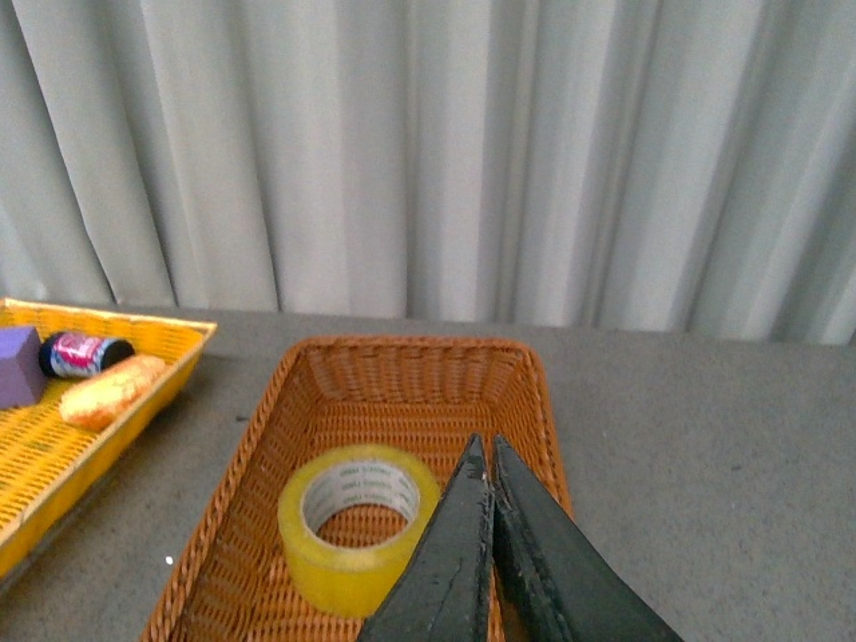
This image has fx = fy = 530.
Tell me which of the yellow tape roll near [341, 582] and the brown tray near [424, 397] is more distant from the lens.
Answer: The brown tray
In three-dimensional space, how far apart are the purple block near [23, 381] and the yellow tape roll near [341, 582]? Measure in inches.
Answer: Around 16.0 inches
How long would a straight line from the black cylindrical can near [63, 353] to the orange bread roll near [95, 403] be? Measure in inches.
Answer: Around 4.1 inches
